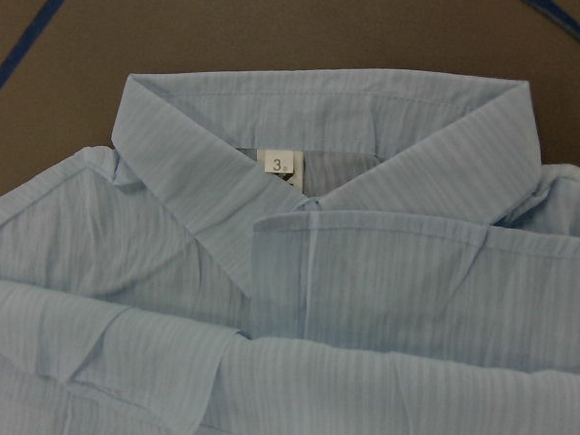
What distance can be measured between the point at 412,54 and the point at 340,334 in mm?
143

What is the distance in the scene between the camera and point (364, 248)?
0.729ft

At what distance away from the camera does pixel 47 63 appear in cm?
26.6

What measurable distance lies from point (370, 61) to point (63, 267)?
0.21 meters

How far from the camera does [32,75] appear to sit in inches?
10.56

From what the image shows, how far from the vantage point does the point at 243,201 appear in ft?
0.79

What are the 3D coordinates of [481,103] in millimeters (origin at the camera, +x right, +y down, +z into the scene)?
(90, -54, 213)

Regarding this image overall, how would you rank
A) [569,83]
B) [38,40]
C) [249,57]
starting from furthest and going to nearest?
1. [38,40]
2. [249,57]
3. [569,83]

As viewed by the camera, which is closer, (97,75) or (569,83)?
(569,83)

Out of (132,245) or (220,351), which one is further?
(132,245)

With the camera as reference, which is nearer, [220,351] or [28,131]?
[220,351]

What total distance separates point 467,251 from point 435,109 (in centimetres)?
7.0

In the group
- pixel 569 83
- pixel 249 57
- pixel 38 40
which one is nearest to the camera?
pixel 569 83

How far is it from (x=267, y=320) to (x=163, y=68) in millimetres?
149

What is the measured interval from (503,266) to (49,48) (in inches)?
10.92

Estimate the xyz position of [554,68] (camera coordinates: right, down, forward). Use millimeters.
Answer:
(120, -68, 205)

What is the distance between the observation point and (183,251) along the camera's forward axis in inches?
9.84

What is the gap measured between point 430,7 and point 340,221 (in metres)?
0.11

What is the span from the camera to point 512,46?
0.687ft

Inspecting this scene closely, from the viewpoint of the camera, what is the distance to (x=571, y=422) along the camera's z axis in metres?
0.18

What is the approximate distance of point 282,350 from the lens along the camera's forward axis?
0.22m

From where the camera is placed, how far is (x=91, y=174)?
26.1cm

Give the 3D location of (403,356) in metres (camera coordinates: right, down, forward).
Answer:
(0.051, 0.062, 0.201)
